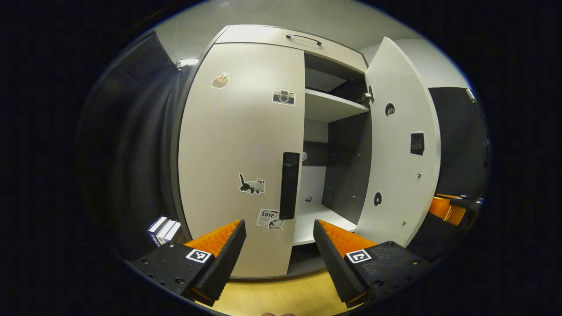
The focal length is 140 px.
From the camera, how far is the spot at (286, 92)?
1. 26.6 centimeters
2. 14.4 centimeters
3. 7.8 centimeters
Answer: 1
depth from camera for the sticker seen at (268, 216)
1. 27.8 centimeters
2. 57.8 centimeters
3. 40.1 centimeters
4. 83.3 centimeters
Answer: 1
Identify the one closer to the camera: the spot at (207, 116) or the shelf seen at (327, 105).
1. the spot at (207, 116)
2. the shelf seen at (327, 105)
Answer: 1
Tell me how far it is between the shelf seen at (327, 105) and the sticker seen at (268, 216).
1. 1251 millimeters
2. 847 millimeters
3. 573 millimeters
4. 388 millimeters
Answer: 4
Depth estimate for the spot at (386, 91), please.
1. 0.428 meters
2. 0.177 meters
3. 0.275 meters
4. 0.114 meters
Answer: 3
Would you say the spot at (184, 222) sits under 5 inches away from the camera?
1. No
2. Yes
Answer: 1
